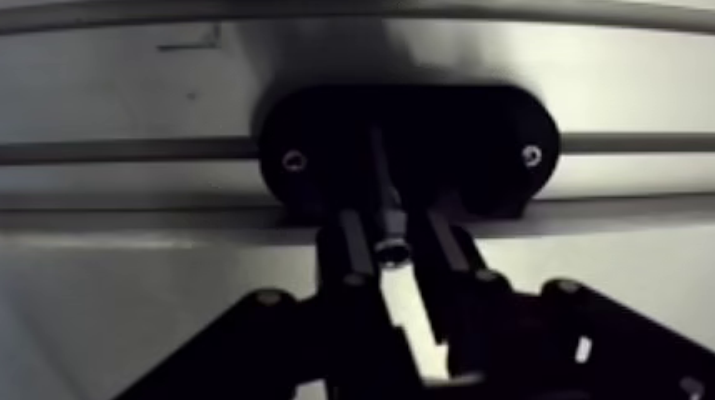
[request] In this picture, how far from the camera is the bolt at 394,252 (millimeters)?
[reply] 177 millimeters
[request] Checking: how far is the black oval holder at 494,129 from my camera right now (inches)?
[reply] 8.2 inches
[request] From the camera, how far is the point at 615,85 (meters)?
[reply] 0.216 meters
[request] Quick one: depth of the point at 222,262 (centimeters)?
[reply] 22.6 centimeters
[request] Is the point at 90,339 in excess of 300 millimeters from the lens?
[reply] Nope
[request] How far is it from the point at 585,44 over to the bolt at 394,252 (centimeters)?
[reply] 10.1 centimeters
